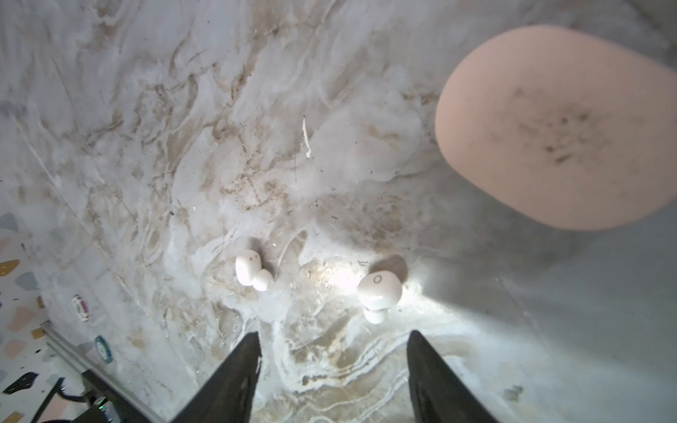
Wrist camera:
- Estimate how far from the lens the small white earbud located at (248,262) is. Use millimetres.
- About 146mm
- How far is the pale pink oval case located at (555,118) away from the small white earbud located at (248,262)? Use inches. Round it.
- About 6in
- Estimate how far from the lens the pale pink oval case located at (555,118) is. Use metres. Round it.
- About 0.06m
